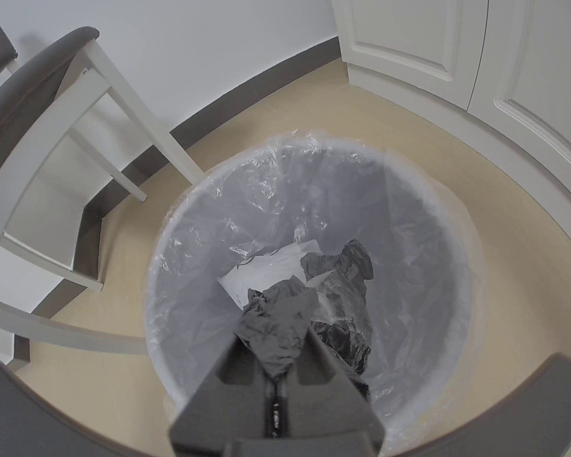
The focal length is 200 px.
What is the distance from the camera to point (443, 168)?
36.9 centimetres

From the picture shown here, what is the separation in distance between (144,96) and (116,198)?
0.414 m

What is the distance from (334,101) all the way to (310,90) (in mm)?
127

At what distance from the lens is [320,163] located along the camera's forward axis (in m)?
0.175

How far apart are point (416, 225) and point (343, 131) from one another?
435mm

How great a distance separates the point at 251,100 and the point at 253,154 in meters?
0.638

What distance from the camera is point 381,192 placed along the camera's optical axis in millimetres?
160

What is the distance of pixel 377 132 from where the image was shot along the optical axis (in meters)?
0.458

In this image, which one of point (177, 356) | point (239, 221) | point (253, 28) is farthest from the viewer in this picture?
point (253, 28)

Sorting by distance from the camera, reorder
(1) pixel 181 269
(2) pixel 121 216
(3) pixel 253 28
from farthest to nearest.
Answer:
1. (2) pixel 121 216
2. (3) pixel 253 28
3. (1) pixel 181 269

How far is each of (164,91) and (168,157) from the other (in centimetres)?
39.2

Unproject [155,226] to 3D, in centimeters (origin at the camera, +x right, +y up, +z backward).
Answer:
(-37.9, -0.3, -53.5)

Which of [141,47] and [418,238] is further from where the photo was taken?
[141,47]

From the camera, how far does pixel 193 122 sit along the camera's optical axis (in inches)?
24.17

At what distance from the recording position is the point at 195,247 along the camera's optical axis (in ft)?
0.594

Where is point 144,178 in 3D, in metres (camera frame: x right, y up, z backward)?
(-0.531, 0.175, -0.656)

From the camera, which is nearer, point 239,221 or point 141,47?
point 239,221

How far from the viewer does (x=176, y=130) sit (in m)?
0.600

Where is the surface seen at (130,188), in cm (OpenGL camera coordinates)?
(-50.4, 11.8, -55.4)

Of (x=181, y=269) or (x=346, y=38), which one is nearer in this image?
(x=181, y=269)

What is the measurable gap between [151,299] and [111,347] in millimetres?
229

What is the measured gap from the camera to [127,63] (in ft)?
1.198

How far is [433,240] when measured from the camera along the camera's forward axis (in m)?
0.123
